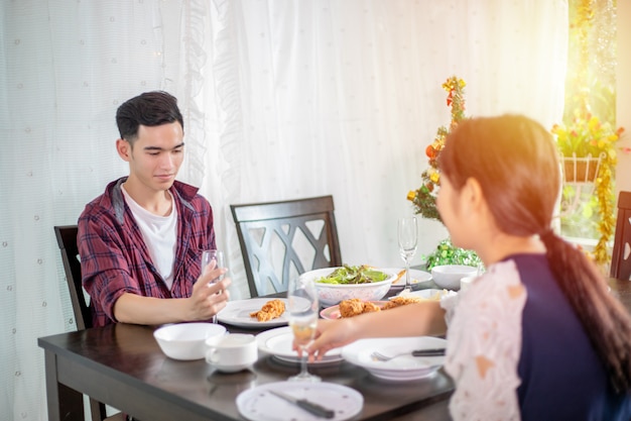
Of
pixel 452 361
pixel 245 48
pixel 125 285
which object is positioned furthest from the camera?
pixel 245 48

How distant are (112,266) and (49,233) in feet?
1.59

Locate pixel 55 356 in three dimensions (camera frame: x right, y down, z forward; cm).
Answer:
(-59, 33, 163)

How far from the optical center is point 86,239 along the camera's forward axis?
6.47 ft

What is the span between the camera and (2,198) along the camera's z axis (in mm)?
2248

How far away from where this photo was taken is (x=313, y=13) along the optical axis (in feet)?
10.0

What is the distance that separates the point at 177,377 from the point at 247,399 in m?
0.22

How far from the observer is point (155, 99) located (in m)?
2.16

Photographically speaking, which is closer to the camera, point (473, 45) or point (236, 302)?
point (236, 302)

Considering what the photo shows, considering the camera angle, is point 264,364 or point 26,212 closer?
point 264,364

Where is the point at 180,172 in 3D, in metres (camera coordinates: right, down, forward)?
(-0.49, -0.14, 2.63)

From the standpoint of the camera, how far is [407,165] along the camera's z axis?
349 cm

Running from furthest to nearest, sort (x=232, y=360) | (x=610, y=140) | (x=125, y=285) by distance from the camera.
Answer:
(x=610, y=140), (x=125, y=285), (x=232, y=360)

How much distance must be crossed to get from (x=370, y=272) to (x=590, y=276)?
1090mm

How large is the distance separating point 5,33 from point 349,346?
149cm

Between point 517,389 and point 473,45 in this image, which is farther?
point 473,45

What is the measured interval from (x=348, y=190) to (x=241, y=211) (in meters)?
0.84

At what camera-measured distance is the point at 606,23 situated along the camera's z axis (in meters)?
3.79

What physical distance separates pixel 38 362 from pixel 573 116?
305cm

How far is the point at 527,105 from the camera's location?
3848 millimetres

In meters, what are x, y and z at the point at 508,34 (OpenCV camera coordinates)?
(1.01, -0.92, 3.77)

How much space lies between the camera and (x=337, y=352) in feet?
4.64

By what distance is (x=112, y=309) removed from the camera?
1888 mm
